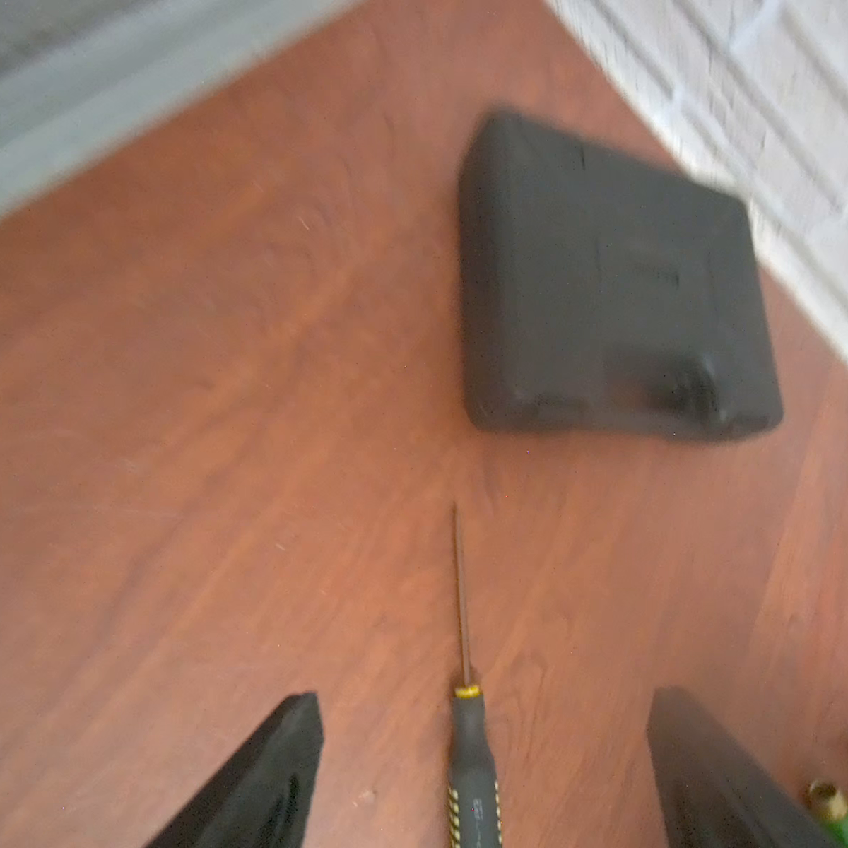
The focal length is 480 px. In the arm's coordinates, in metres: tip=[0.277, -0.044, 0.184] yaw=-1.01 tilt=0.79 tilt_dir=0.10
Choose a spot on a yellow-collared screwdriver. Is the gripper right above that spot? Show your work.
Yellow-collared screwdriver: pixel (473, 784)
Spot straight below the gripper: (352, 602)
Error right in the picture ≈ 0.067 m
Error up in the picture ≈ -0.089 m
Picture right, in the arm's axes = (cos(yaw), sin(yaw)) = (cos(-1.01), sin(-1.01)) = (0.532, -0.847)
Picture up, in the arm's axes = (-sin(yaw), cos(yaw)) = (0.847, 0.532)
Move = error right · picture right + error up · picture up = 0.067 · (0.532, -0.847) + (-0.089) · (0.847, 0.532) = (-0.040, -0.104) m
Goal = tip + move = (0.277, -0.044) + (-0.040, -0.104) = (0.237, -0.148) m
Length of the move = √((-0.040)² + (-0.104)²) = 0.111 m
Lined up (within 0.02 m)? 0.111 ≥ 0.02, so no
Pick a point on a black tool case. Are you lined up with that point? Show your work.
Black tool case: pixel (615, 325)
Spot straight below the gripper: (352, 602)
Error right in the picture ≈ 0.140 m
Error up in the picture ≈ 0.153 m
Picture right, in the arm's axes = (cos(yaw), sin(yaw)) = (cos(-1.01), sin(-1.01)) = (0.532, -0.847)
Picture up, in the arm's axes = (-sin(yaw), cos(yaw)) = (0.847, 0.532)
Move = error right · picture right + error up · picture up = 0.140 · (0.532, -0.847) + 0.153 · (0.847, 0.532) = (0.204, -0.037) m
Goal = tip + move = (0.277, -0.044) + (0.204, -0.037) = (0.481, -0.081) m
Length of the move = √(0.204² + (-0.037)²) = 0.207 m
Lined up (within 0.02 m)? 0.207 ≥ 0.02, so no
